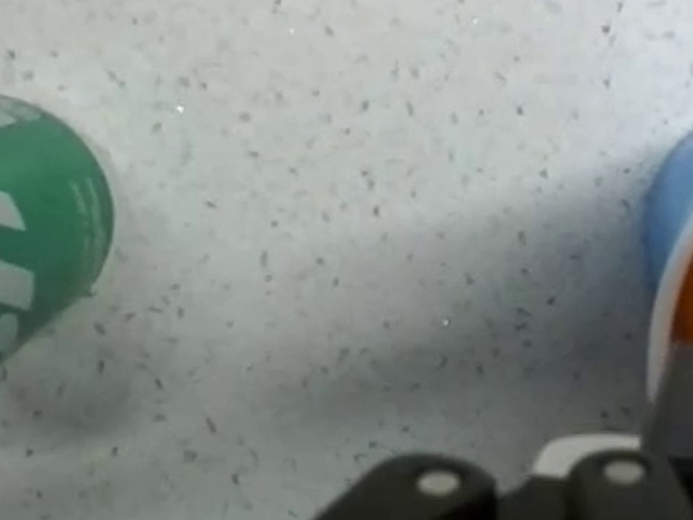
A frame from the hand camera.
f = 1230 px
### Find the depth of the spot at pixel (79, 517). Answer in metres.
0.334 m

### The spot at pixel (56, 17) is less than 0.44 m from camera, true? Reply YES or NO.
YES

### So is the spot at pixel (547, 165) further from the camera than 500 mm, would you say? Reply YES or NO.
NO

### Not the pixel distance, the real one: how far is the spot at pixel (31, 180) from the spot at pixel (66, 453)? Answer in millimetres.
95 mm

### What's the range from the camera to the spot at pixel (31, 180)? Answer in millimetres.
263 mm

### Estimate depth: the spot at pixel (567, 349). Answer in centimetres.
31.2 cm

